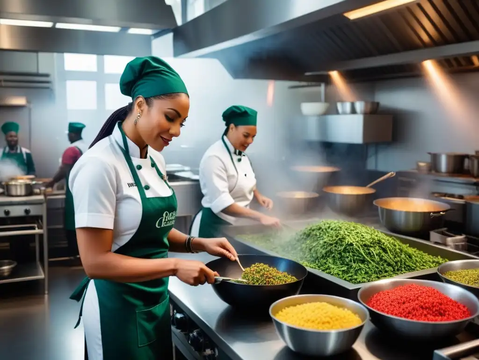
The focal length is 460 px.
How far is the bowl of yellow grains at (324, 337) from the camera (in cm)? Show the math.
Edge pixels: (269, 312), (368, 318)
Actual size ≈ 25.0 cm
Size in pixels = √((368 - 269)² + (318 - 312)²) = 99 px
Distance from the camera = focal length × actual size / size in pixels = 460 × 25.0 / 99 = 116.2 cm
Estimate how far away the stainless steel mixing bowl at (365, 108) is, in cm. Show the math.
Edge pixels: (354, 106), (379, 106)
Actual size ≈ 22.7 cm
Size in pixels = 379 - 354 = 25 px
Distance from the camera = focal length × actual size / size in pixels = 460 × 22.7 / 25 = 417.7 cm
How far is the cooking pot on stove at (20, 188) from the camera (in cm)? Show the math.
Edge pixels: (4, 187), (32, 187)
Actual size ≈ 25.3 cm
Size in pixels = 32 - 4 = 28 px
Distance from the camera = focal length × actual size / size in pixels = 460 × 25.3 / 28 = 415.6 cm
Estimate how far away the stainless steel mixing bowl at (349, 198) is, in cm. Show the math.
Edge pixels: (322, 189), (375, 192)
Actual size ≈ 30.7 cm
Size in pixels = √((375 - 322)² + (192 - 189)²) = 53 px
Distance from the camera = focal length × actual size / size in pixels = 460 × 30.7 / 53 = 266.5 cm
